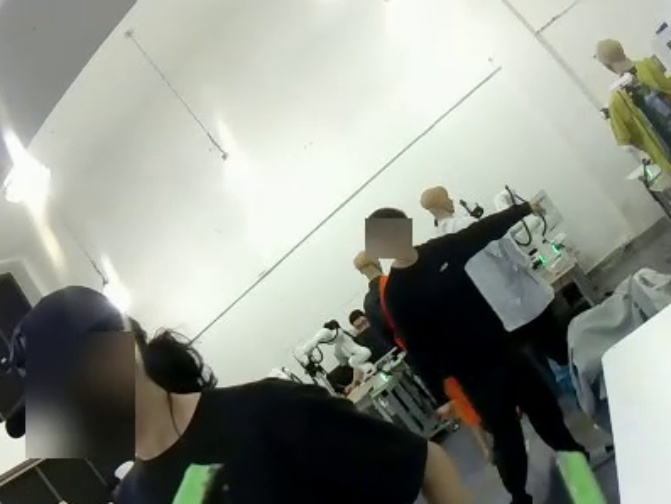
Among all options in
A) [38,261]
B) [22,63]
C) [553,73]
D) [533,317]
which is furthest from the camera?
[38,261]

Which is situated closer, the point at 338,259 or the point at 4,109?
the point at 4,109

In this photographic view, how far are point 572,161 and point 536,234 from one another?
1669mm

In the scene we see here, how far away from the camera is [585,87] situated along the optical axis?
5.531 meters

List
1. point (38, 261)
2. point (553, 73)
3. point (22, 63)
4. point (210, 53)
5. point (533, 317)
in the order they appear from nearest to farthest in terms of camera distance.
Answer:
point (22, 63)
point (533, 317)
point (553, 73)
point (210, 53)
point (38, 261)

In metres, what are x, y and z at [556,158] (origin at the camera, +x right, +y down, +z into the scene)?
(2.134, -0.926, 5.603)

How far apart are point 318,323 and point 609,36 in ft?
13.690

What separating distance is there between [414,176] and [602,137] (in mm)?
1905

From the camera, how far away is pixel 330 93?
592.0 cm

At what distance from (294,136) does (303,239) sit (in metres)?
1.034

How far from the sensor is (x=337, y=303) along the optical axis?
6078 millimetres

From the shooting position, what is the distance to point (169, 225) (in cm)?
632.4

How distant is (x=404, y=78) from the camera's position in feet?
19.024

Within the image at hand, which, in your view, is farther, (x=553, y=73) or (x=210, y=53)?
(x=210, y=53)

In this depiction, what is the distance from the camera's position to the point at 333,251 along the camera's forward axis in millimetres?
6038

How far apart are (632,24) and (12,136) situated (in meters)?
5.675

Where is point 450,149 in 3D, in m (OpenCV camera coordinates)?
(1.104, -0.994, 5.775)

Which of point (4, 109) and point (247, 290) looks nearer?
point (4, 109)

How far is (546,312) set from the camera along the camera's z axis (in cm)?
316.6

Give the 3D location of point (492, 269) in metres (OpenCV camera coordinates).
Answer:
(0.789, 0.086, 2.998)

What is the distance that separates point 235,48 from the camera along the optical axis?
5998 mm

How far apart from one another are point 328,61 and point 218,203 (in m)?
1.821

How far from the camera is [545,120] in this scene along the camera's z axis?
560.0 centimetres
